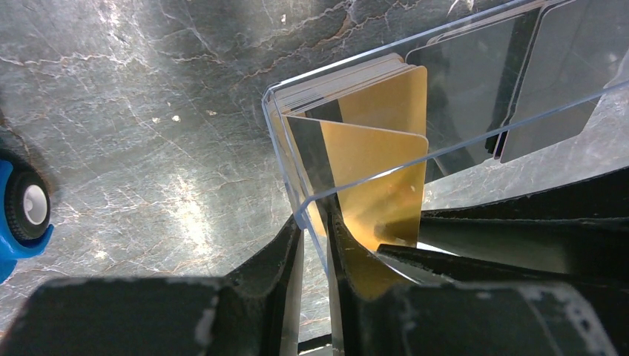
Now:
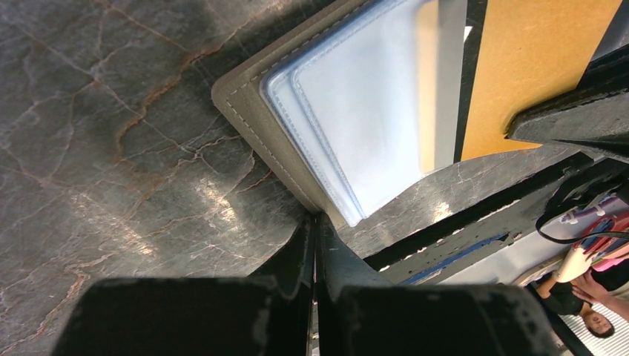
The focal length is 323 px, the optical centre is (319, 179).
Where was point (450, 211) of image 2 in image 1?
hidden
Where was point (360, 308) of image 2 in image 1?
on the gripper
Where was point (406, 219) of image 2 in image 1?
hidden
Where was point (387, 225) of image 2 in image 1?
hidden
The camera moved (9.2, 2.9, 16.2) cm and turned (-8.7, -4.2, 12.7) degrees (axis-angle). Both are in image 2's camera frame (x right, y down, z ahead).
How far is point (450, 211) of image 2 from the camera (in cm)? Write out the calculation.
Match in image 1: hidden, so can't triangulate
Depth by eye ≈ 22.1 cm
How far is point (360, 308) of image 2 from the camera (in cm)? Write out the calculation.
Match in image 1: it moves with the camera, so can't triangulate
Depth by eye ≈ 3.2 cm
